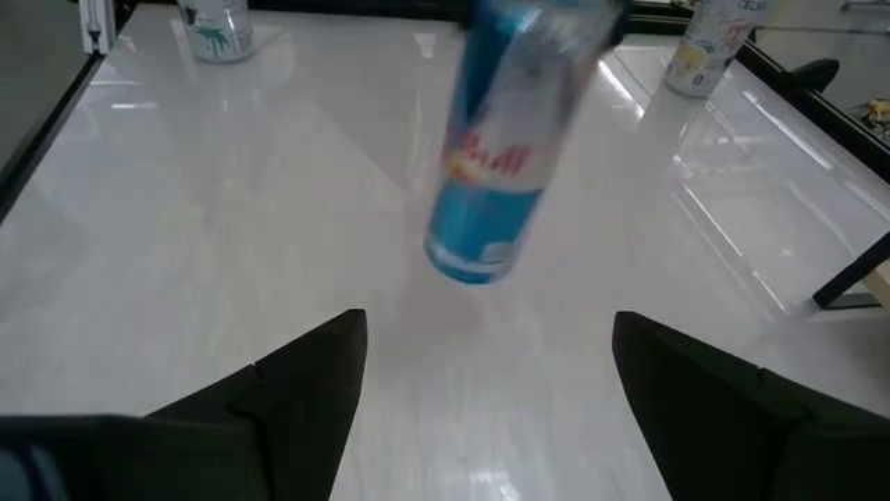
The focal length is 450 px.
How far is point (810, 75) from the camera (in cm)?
55.5
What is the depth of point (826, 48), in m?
3.341
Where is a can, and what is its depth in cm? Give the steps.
Location: (687, 71)
Edge pixels: (688, 29), (736, 54)
Apparent size = √((736 - 688)² + (54 - 29)²) = 54 px
Real size ≈ 5.7 cm
Distance from the camera = focal length · real size / apparent size = 450 · 5.7 / 54 = 47.5 cm
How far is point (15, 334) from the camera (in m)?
0.230
